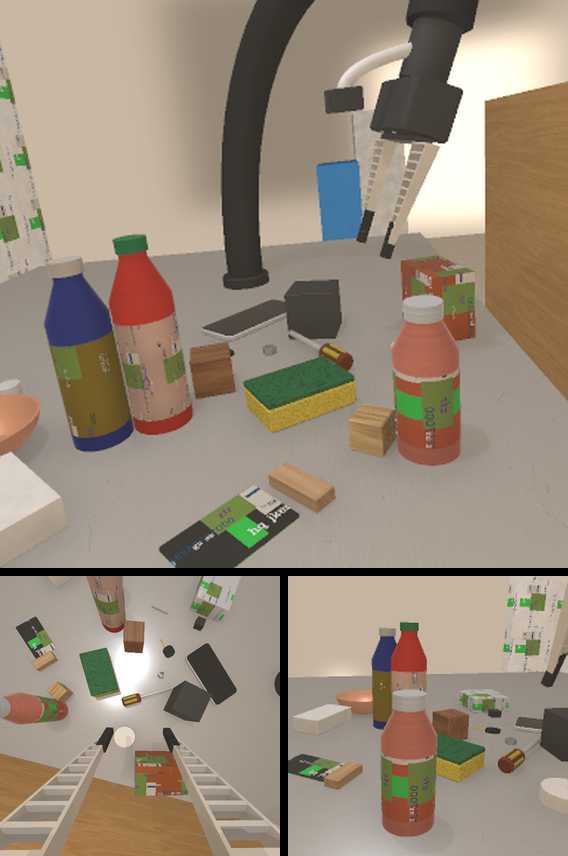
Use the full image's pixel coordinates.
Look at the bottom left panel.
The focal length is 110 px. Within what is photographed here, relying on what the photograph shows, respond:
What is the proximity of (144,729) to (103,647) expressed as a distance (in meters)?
0.227

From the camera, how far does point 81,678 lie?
0.267 meters

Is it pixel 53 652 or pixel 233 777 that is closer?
pixel 53 652

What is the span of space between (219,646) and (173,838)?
586 millimetres

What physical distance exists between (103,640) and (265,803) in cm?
61.9

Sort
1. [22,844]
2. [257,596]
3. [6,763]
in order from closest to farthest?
[22,844], [257,596], [6,763]

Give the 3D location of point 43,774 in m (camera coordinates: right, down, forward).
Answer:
(-0.395, 0.238, 0.444)

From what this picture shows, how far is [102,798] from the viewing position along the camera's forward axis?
0.416 m

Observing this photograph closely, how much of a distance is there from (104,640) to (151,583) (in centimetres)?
18.7

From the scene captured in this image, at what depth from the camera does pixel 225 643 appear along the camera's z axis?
289mm

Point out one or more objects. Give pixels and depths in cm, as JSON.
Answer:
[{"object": "cube", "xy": [60, 691], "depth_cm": 23.6}, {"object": "screwdriver", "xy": [137, 698], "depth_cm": 25.4}, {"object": "box", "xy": [157, 774], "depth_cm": 19.7}, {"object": "nut", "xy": [162, 672], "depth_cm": 27.5}, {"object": "block", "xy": [187, 702], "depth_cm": 22.0}, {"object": "sponge", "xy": [99, 672], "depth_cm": 24.0}]

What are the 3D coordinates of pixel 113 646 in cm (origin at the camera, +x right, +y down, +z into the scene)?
(-6.6, -17.3, 27.0)

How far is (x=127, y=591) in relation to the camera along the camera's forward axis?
0.886 ft

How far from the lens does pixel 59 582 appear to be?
25.4 centimetres

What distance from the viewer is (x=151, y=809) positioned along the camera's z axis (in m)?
0.432

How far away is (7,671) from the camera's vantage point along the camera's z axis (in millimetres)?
256

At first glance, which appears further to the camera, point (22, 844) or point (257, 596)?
point (257, 596)

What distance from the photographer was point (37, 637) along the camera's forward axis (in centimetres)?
25.8
